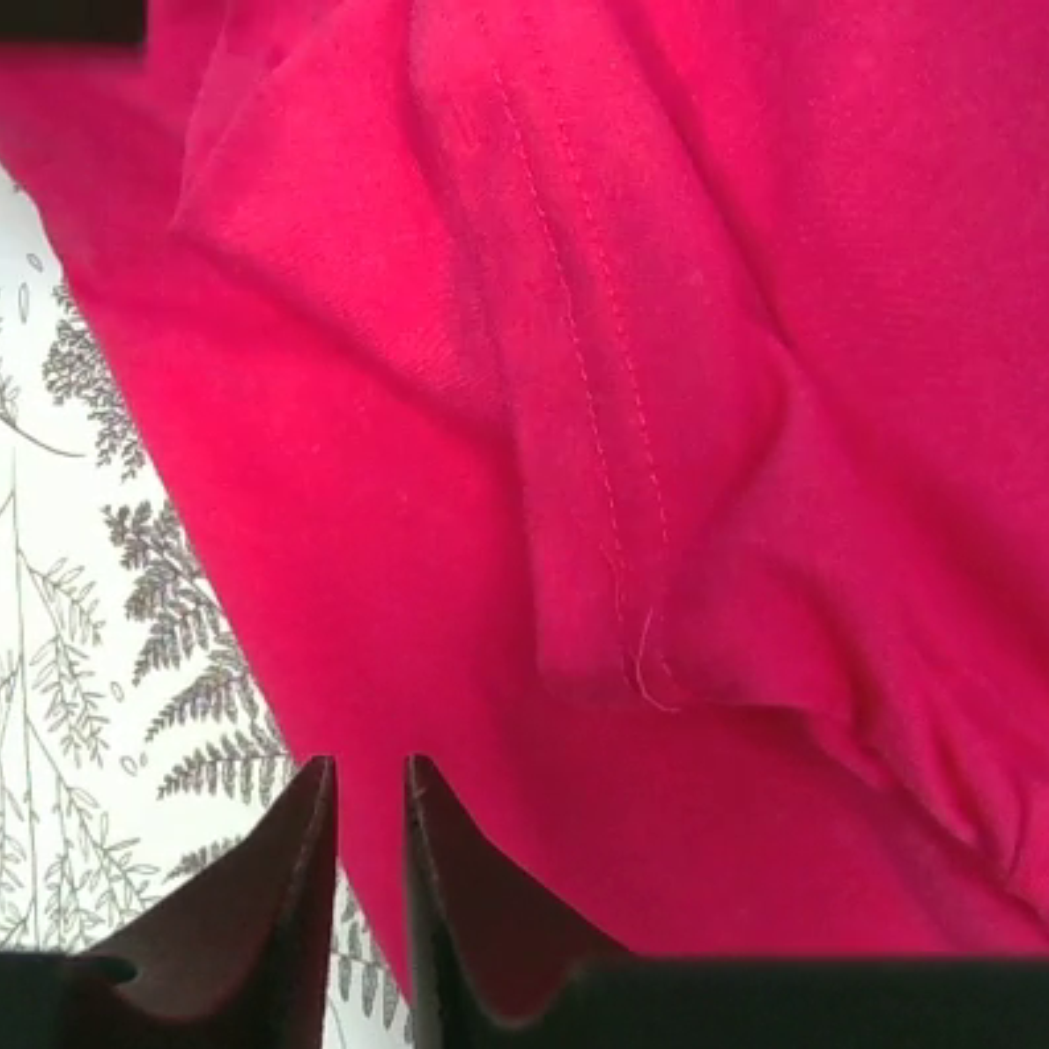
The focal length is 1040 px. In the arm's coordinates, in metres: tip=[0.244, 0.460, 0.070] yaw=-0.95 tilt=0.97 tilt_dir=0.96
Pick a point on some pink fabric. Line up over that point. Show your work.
Pink fabric: at (677, 408)
Spot straight below the gripper: (477, 756)
Gap right in the picture: about 0.040 m
Gap up in the picture: about 0.055 m
Picture right, in the arm's axes = (cos(yaw), sin(yaw)) = (cos(-0.95), sin(-0.95)) = (0.582, -0.813)
Picture up, in the arm's axes = (-sin(yaw), cos(yaw)) = (0.813, 0.582)
Move = gap right * picture right + gap up * picture up = 0.040 * (0.582, -0.813) + 0.055 * (0.813, 0.582) = (0.068, -0.001) m
Goal = tip + move = (0.244, 0.460) + (0.068, -0.001) = (0.312, 0.459) m
Distance to move = sqrt(0.068^2 + (-0.001)^2) = 0.068 m
Lined up to begin with (within 0.02 m)? 0.068 >= 0.02, so no
